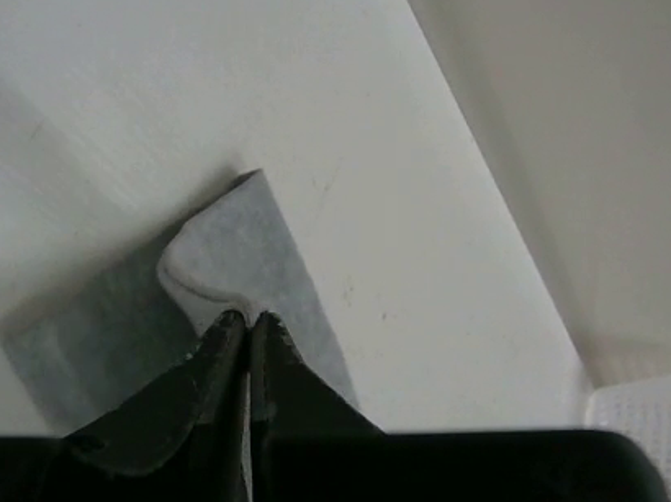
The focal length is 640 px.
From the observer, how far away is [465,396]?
1.590 feet

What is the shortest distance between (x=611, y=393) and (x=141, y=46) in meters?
0.71

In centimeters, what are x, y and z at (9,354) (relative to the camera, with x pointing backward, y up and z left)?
(-19.2, -3.3, 10.3)

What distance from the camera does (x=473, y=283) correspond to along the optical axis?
0.51 m

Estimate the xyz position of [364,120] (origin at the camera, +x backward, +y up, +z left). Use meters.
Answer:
(-0.380, 0.077, -0.016)

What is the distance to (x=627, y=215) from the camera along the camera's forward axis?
1.935 feet

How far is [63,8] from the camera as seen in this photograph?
21.4 cm

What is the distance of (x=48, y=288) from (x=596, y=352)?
719 mm

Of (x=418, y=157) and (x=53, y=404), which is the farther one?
(x=418, y=157)

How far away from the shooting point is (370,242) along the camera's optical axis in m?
0.38

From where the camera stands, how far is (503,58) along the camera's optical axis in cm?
49.3

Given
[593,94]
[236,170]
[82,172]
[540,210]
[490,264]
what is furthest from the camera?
[540,210]

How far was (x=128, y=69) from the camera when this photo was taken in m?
0.24

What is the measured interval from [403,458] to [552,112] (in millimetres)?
528

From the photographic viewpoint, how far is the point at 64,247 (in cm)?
21.0

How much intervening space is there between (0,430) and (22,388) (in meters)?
0.01

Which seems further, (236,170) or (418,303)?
(418,303)

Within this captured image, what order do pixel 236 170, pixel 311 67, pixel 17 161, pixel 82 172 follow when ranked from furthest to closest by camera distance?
pixel 311 67, pixel 236 170, pixel 82 172, pixel 17 161

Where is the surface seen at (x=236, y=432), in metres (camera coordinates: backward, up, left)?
(-0.119, -0.034, 0.019)

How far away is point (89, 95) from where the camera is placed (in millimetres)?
222

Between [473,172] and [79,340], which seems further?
[473,172]

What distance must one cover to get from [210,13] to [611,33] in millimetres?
302
